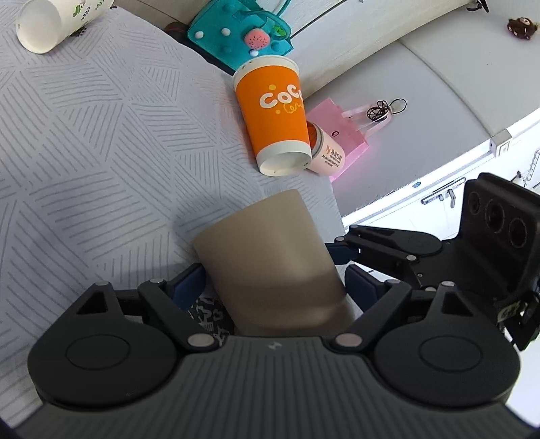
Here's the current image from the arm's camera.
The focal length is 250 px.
The orange COCO cup @ (x=267, y=83) is approximately 69 mm in width.
In this image, the depth of the pale textured cover @ (x=124, y=148) is roughly 150 mm.
